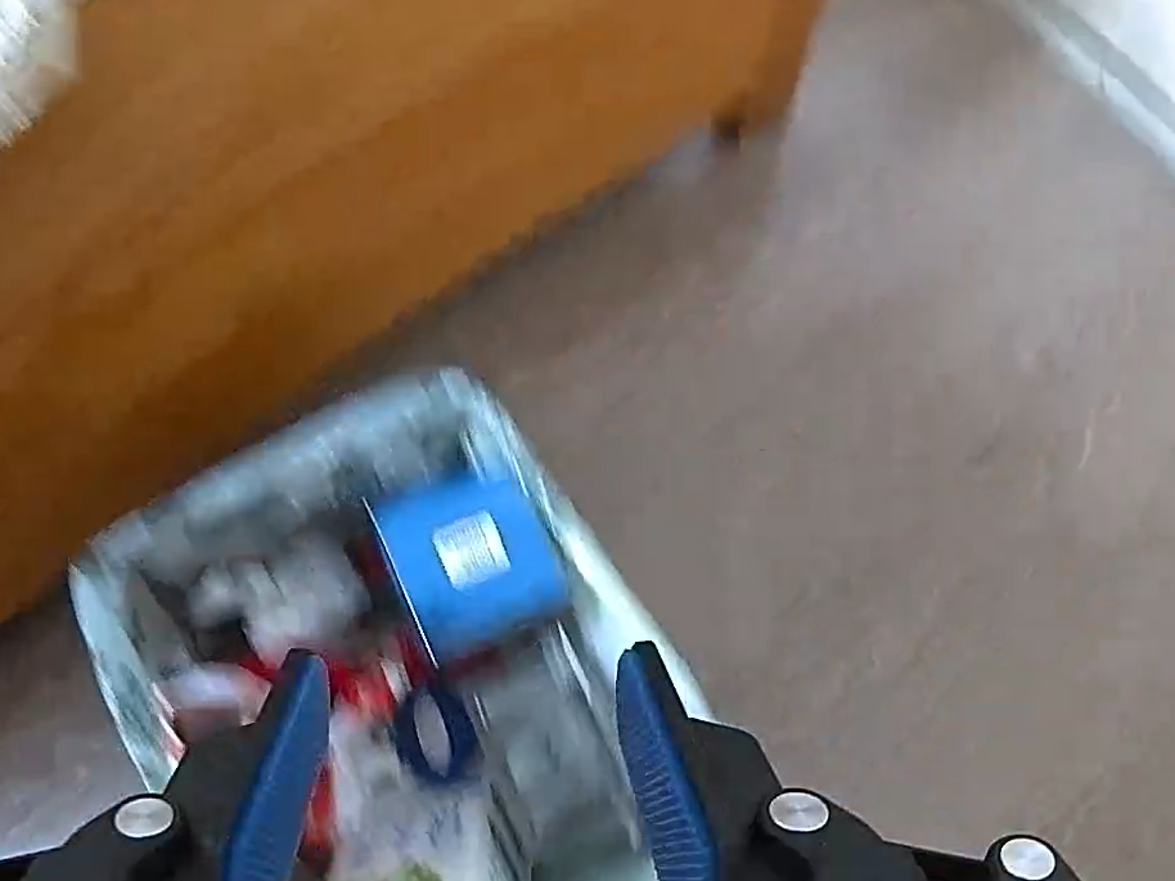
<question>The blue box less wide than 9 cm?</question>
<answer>Yep.</answer>
